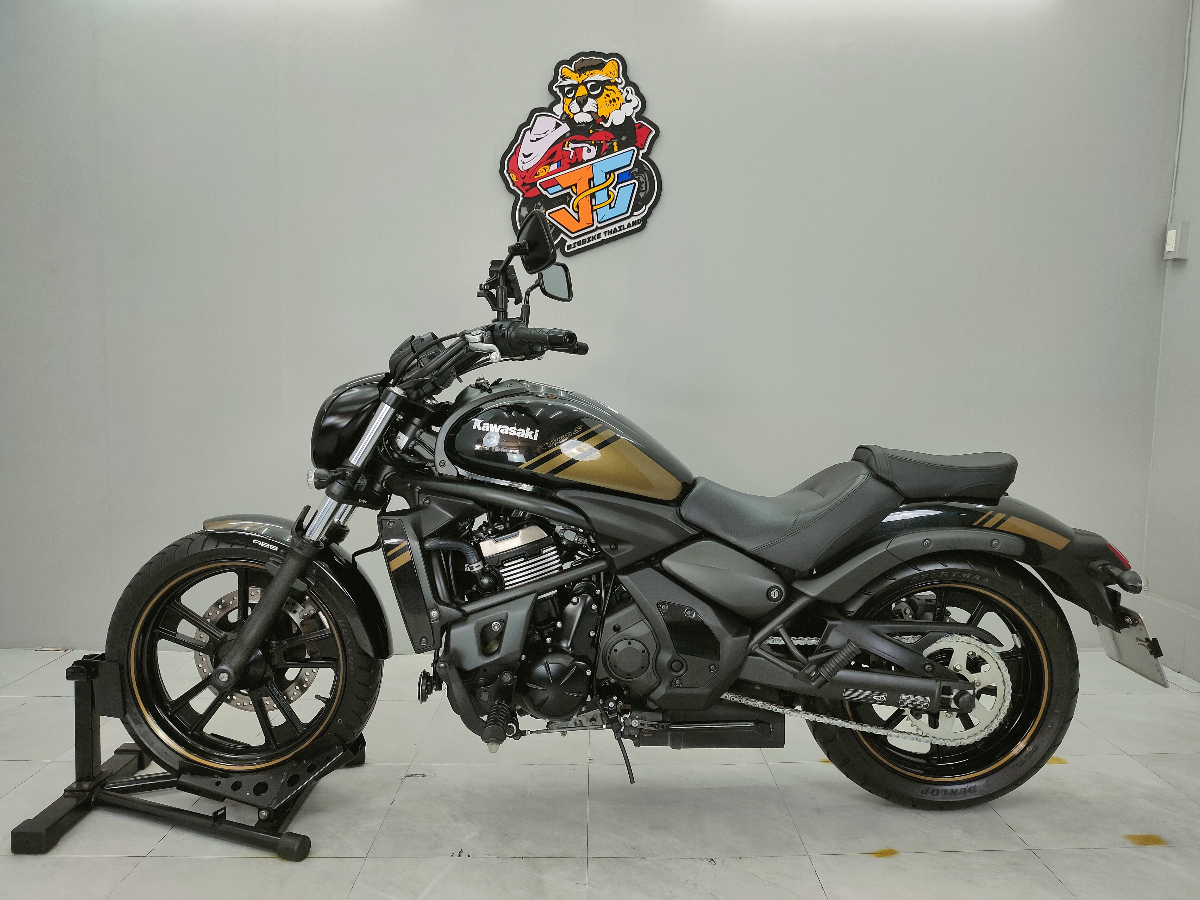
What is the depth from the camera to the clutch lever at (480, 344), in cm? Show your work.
Edges: (470, 332), (494, 363)
True span across the line of sight ≈ 7.6 cm
Span in the image = sqrt((494 - 470)^2 + (363 - 332)^2) = 39 px
Focal length ≈ 1110 px
Distance = focal length * true span / span in the image = 1110 * 7.6 / 39 = 216.3 cm
